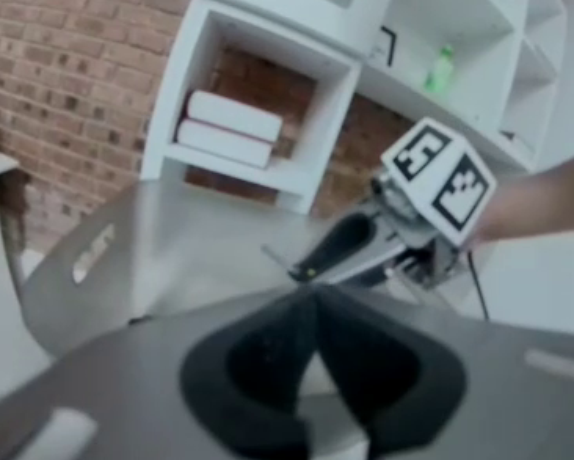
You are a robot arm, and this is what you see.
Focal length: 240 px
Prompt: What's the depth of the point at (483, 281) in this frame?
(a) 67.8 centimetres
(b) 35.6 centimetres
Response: a

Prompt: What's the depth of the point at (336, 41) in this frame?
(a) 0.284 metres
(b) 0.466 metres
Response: a

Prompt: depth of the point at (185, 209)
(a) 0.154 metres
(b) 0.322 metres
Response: b

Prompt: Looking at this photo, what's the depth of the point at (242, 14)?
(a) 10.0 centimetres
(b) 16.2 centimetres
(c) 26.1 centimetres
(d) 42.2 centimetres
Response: c

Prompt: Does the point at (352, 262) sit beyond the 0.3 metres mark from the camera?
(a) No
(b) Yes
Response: a

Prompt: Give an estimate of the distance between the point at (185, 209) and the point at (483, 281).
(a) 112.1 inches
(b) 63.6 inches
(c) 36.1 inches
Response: c

